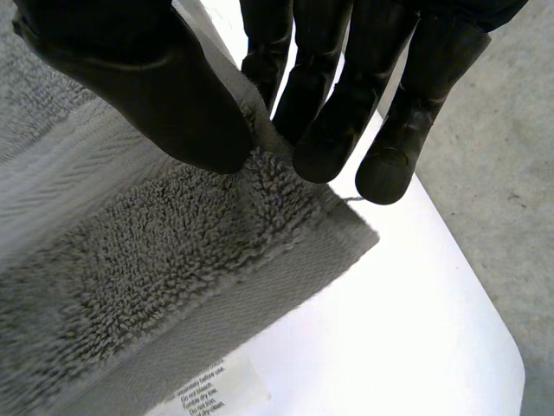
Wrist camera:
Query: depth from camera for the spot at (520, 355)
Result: 54.4 cm
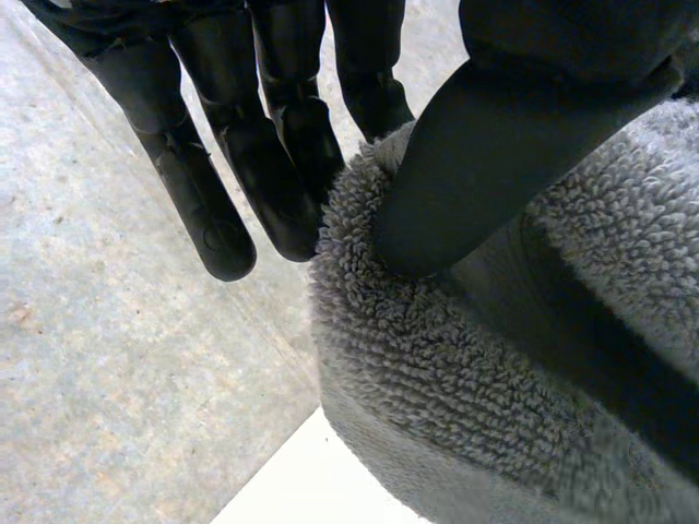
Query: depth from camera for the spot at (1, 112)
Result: 59.6 cm
